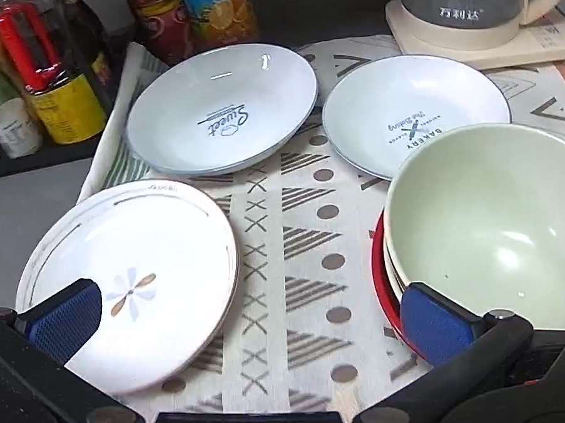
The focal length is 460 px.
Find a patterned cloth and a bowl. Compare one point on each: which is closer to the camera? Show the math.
Patterned cloth: at (306, 339), depth: about 29.5 cm
Bowl: at (227, 108), depth: about 44.9 cm
Comparison: 29.5 < 44.9
Closer to the camera: patterned cloth
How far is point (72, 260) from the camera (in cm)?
35.8
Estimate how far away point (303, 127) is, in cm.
42.1
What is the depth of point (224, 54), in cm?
50.4
